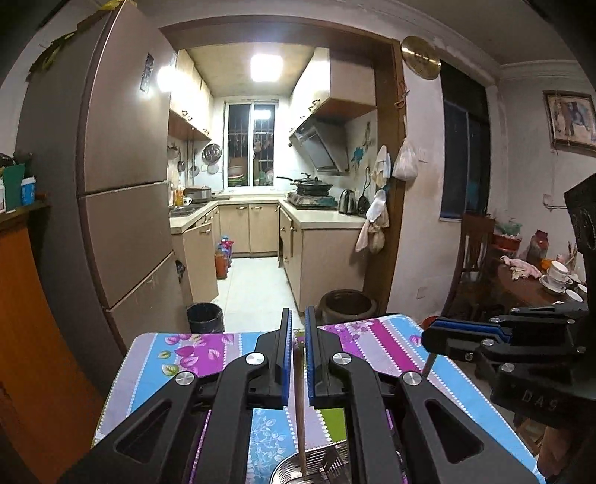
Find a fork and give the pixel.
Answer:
(330, 464)

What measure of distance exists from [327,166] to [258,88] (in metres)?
1.534

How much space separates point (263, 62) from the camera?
1.720m

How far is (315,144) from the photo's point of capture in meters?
2.177

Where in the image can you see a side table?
(536, 287)

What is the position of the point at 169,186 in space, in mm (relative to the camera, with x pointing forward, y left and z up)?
(2231, 1442, 760)

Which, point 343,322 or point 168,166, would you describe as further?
point 168,166

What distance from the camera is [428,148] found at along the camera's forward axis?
3.914 ft

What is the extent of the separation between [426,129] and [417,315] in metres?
1.397

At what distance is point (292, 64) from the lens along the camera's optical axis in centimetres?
178.3

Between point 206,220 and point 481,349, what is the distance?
87.67 inches

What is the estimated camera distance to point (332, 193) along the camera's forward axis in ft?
7.371

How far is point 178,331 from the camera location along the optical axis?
3.323 ft

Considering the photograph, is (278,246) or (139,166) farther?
(278,246)

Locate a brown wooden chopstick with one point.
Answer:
[300, 406]

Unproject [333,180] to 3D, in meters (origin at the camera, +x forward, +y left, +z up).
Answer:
(2.312, -0.381, 0.773)

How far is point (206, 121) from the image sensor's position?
7.779 feet

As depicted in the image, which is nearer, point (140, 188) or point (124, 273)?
point (124, 273)

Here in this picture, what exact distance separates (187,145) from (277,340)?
11.009ft

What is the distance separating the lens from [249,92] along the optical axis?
259.5 cm

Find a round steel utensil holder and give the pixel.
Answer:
(289,470)
